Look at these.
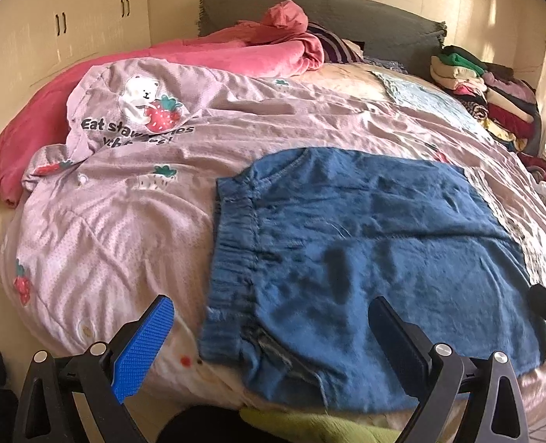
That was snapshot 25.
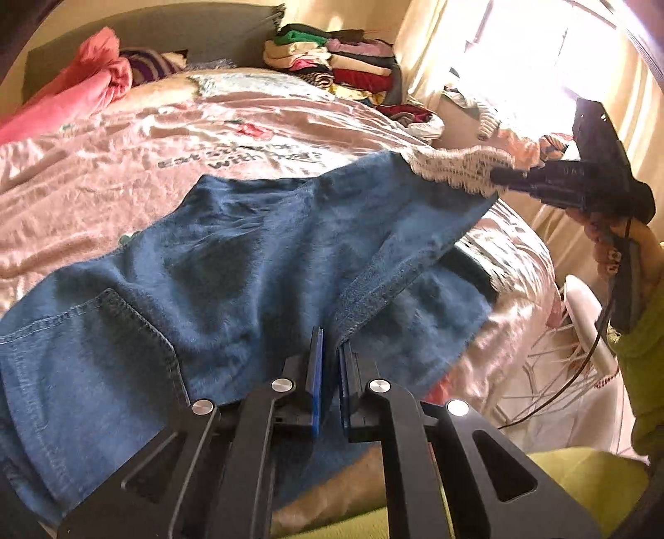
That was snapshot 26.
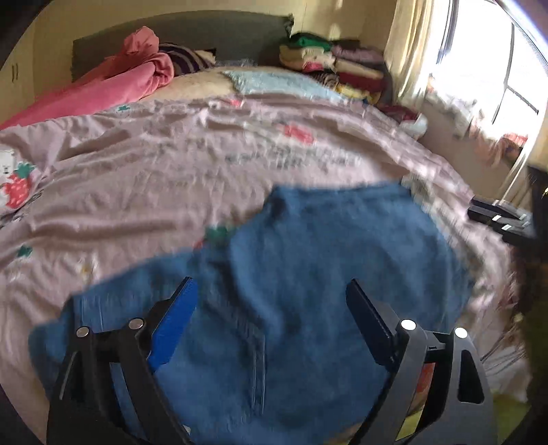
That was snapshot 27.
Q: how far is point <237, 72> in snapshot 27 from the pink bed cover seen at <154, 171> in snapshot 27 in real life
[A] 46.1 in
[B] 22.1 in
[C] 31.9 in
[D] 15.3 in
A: [A] 46.1 in
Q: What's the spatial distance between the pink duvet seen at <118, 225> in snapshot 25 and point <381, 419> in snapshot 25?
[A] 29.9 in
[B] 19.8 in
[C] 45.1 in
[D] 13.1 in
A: [D] 13.1 in
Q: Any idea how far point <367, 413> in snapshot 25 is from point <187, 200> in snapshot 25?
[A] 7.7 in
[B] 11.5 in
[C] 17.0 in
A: [B] 11.5 in
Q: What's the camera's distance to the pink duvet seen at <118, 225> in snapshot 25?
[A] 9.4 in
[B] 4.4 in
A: [A] 9.4 in
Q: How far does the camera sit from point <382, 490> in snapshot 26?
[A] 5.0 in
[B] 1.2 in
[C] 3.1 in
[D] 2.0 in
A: [A] 5.0 in
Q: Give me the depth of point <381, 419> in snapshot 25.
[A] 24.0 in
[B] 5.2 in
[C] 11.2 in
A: [B] 5.2 in
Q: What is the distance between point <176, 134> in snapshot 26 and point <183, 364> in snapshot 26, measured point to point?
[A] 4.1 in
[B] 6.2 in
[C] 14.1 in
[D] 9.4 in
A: [C] 14.1 in
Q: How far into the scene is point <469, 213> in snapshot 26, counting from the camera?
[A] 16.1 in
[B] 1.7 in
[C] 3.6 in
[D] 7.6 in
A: [D] 7.6 in
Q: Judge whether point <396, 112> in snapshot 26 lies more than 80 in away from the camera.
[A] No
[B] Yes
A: [A] No
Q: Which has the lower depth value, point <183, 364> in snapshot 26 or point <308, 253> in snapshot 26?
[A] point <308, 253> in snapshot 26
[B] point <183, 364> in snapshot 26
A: [B] point <183, 364> in snapshot 26
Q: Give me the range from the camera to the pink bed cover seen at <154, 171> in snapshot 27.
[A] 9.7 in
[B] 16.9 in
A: [A] 9.7 in
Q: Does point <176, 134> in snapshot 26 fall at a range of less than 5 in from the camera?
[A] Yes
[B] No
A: [B] No
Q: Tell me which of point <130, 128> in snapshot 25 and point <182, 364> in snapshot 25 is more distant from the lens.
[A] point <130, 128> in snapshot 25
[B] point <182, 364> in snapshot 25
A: [A] point <130, 128> in snapshot 25
